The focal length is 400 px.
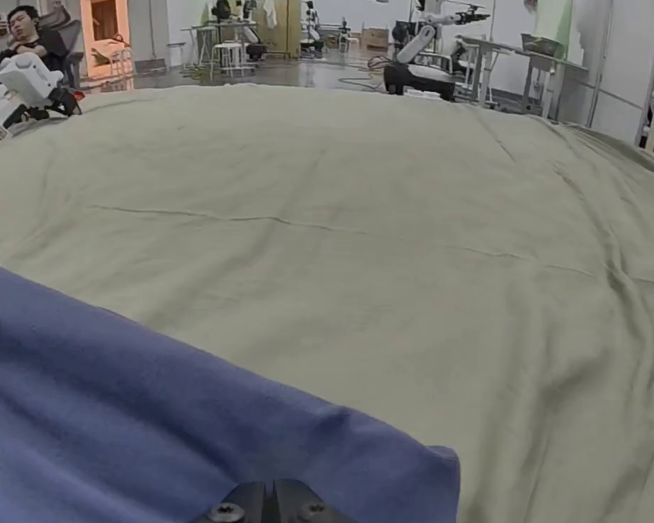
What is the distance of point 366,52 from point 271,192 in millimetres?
6448

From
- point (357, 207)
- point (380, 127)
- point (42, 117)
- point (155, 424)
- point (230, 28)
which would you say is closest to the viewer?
point (155, 424)

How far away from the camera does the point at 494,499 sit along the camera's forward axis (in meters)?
0.13

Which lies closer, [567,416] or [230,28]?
[567,416]

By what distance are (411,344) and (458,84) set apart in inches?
181.12

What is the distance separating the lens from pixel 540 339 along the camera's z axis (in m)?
0.21

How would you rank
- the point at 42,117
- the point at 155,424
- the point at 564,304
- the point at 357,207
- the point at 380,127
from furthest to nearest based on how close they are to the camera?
the point at 42,117, the point at 380,127, the point at 357,207, the point at 564,304, the point at 155,424

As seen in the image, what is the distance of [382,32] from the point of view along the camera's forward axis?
18.582ft

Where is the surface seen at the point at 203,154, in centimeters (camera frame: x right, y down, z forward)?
(-14.1, -12.6, 44.5)

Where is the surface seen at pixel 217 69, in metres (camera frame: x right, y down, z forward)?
(-1.440, -2.711, 5.125)

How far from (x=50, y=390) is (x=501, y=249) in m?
0.30

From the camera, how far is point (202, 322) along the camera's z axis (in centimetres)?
20.0

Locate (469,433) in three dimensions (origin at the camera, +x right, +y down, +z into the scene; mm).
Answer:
(63, 71, 156)

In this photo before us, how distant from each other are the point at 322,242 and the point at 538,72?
15.213ft

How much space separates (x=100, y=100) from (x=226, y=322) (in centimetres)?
96.4

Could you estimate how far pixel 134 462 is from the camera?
109mm

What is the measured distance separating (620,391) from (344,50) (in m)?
6.67

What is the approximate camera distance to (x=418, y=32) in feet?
11.74

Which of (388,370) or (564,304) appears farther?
(564,304)

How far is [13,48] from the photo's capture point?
1661 mm

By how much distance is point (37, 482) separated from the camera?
10.2 centimetres

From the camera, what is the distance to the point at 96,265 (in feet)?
0.79

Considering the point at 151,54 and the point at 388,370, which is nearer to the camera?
the point at 388,370
